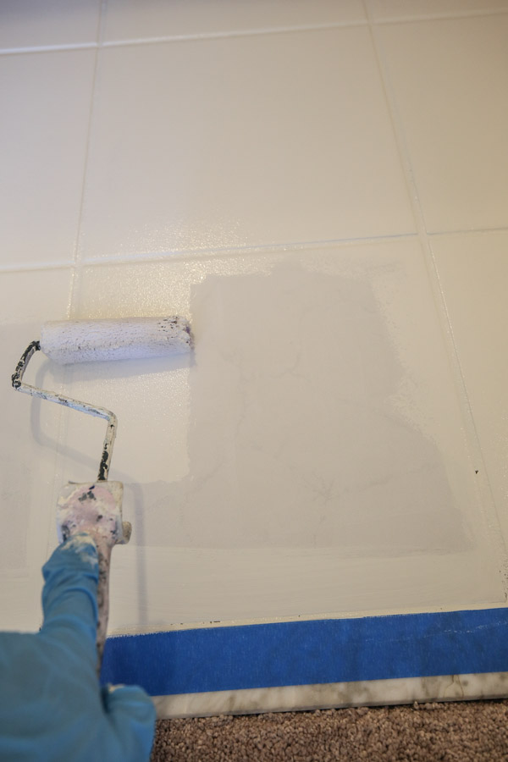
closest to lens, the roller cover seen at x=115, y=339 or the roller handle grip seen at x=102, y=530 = roller handle grip
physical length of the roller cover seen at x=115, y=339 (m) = 0.14
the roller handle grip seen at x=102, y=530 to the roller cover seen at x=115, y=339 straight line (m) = 0.19
